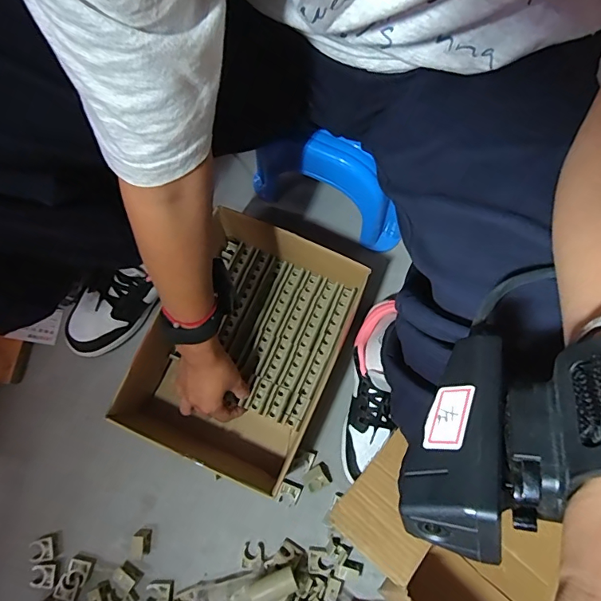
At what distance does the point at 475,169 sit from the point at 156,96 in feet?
0.65

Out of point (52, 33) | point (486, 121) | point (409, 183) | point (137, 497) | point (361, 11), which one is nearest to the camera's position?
point (52, 33)

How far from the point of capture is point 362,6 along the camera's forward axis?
0.25 m

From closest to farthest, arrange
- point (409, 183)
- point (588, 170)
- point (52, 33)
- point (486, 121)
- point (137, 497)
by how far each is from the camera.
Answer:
point (588, 170)
point (52, 33)
point (486, 121)
point (409, 183)
point (137, 497)

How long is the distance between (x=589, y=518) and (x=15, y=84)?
399 mm

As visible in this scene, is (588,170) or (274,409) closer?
(588,170)

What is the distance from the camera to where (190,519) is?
0.61m

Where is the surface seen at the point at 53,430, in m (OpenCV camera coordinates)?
(-0.348, 0.182, 0.628)

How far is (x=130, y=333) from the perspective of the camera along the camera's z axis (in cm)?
64.8

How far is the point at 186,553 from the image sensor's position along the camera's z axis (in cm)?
59.7

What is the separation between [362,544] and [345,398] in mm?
219

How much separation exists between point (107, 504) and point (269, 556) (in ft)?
0.75

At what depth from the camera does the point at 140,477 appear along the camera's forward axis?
616 millimetres

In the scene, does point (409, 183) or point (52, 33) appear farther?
point (409, 183)

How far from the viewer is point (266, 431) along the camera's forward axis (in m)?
0.63

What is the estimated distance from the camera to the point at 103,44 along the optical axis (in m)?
0.20

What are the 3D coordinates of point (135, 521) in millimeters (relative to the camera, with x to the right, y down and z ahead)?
(-224, 299, 604)

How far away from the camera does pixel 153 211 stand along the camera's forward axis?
0.33 meters

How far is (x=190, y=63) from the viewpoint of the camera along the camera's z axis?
229 millimetres

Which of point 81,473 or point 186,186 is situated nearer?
point 186,186

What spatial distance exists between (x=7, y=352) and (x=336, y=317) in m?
0.48

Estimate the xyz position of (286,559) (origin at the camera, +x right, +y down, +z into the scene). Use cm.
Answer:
(-1.8, 33.8, 58.1)

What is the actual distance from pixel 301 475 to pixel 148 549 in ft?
0.73
